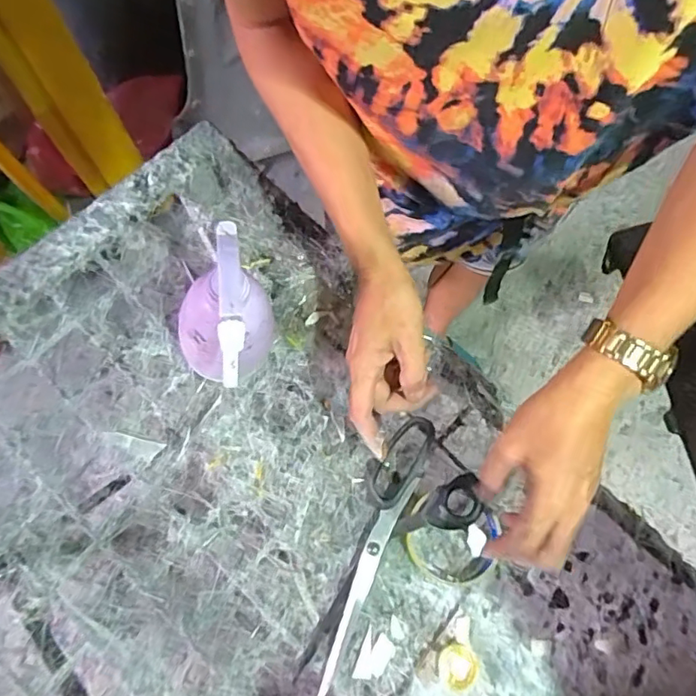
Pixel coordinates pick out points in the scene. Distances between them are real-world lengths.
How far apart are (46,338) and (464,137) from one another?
1.333 ft

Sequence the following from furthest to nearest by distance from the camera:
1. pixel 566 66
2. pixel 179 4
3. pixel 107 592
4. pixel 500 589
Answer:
pixel 179 4 > pixel 500 589 > pixel 107 592 > pixel 566 66

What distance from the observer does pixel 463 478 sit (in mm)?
490

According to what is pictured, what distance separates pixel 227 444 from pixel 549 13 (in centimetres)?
41.2

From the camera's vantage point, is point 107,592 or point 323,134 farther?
point 107,592

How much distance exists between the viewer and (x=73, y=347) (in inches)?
19.57

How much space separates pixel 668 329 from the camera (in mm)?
355

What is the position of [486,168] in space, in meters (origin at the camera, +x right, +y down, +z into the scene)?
(0.104, -0.136, 0.403)

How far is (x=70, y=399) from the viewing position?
48.3cm

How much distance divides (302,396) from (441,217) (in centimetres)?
23.9

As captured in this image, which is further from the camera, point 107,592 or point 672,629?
point 672,629

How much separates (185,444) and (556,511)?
31.2cm

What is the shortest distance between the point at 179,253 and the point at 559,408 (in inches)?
14.78

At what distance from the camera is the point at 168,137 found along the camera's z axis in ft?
4.408

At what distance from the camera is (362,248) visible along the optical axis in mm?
429

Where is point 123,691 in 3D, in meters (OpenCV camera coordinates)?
(-0.182, 0.274, 0.443)

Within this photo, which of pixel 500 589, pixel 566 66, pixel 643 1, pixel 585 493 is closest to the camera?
pixel 643 1

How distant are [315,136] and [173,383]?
261 millimetres

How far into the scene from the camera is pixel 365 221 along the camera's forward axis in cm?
42.6

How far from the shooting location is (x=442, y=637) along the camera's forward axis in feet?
1.586

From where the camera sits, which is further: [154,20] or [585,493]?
[154,20]

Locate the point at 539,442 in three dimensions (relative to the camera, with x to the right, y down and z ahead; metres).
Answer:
(0.128, 0.062, 0.375)

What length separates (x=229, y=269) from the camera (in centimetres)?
33.0
